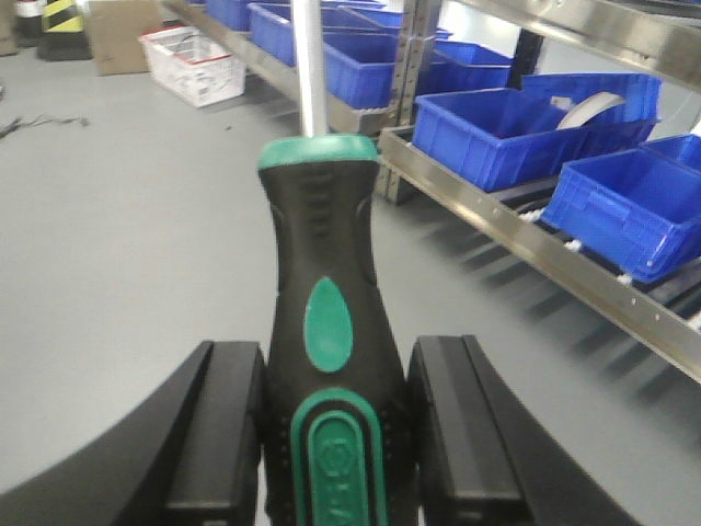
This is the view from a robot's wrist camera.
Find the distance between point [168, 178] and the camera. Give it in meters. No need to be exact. Its depth is about 2.13 m.
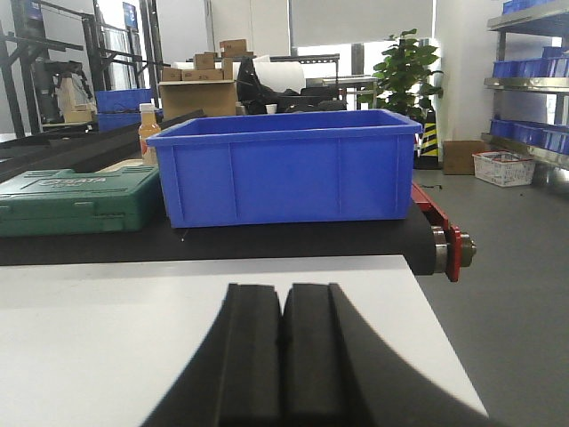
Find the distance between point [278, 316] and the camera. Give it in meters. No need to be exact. Its depth is about 0.10 m.
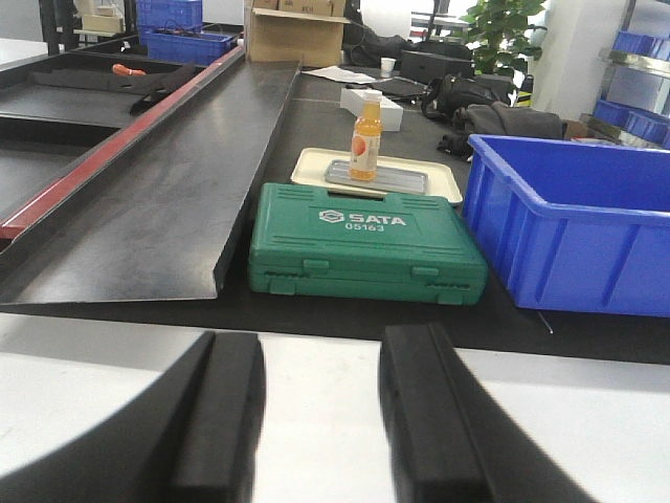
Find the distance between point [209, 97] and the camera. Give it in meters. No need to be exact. Its depth is about 1.73 m.
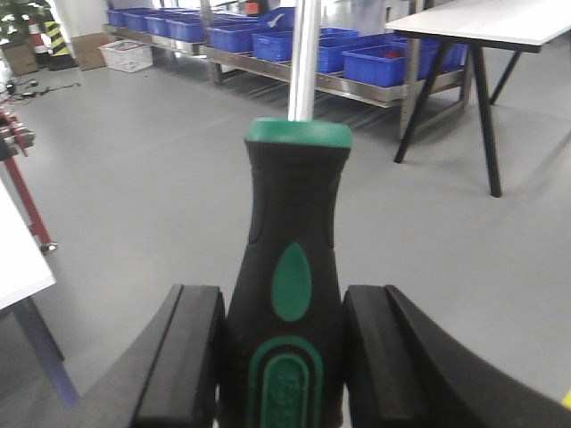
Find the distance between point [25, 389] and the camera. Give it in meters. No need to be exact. Its depth is about 1.40 m.
